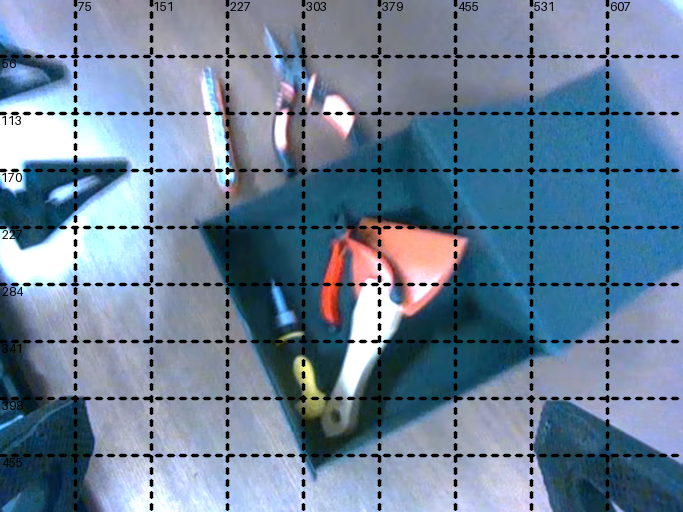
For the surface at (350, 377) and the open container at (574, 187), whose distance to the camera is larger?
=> the open container at (574, 187)
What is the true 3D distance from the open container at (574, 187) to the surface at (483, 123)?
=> about 4.1 in
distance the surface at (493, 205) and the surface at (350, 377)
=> about 7.0 in
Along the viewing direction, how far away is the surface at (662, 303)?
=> about 16.8 in
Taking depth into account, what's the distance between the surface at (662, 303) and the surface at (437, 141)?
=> about 10.0 in
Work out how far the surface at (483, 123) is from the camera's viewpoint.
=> about 16.3 in
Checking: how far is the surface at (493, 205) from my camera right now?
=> about 14.6 in
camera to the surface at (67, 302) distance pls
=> about 15.9 in
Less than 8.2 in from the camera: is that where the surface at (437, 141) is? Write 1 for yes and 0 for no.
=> 0
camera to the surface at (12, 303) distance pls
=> about 15.8 in
